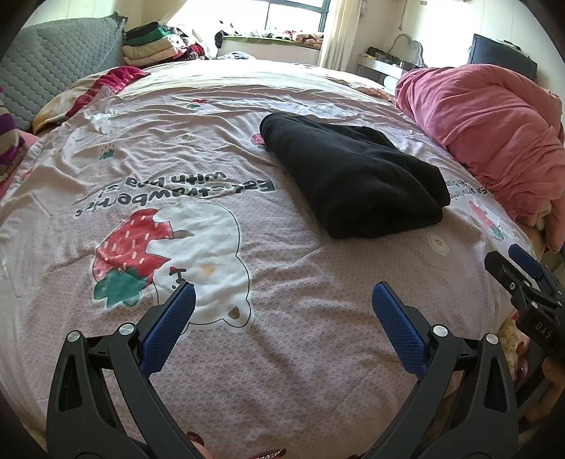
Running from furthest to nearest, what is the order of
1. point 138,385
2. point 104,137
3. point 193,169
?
point 104,137
point 193,169
point 138,385

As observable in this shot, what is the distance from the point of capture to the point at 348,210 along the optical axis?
18.4 cm

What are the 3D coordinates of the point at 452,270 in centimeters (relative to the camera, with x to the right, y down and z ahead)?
(20.4, 5.5, 19.7)

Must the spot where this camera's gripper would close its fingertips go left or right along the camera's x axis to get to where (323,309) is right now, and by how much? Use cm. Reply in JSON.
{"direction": "right", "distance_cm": 3.3}

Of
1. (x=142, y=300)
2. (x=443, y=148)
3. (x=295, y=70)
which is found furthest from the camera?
(x=295, y=70)

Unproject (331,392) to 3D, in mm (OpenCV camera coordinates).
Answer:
(34, 114, 113)

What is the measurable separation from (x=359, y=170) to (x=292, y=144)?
10.0 cm

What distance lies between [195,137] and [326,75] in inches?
46.69

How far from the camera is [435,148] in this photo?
51.7 centimetres

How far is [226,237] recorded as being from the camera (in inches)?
7.72

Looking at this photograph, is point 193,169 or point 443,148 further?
point 443,148

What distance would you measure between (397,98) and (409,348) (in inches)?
40.10

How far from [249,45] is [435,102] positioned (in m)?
2.56

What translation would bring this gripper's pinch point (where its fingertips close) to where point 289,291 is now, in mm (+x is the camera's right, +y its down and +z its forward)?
(6, 17, 33)

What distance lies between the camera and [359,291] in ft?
0.56

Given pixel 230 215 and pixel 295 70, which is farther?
pixel 295 70

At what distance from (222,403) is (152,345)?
0.256 feet

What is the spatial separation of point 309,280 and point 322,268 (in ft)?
0.06

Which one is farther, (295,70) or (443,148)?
(295,70)

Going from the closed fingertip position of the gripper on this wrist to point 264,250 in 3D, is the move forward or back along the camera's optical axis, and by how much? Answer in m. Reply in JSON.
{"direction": "forward", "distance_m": 0.061}

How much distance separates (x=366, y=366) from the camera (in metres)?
0.13

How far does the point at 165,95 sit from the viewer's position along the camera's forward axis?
49.3 cm

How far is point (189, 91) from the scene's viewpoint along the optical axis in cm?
51.3

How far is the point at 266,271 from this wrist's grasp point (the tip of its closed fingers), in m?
0.05

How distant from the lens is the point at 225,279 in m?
0.17

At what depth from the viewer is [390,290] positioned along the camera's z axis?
9.7cm

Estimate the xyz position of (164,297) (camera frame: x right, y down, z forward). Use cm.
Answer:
(-9.0, 5.6, 14.3)
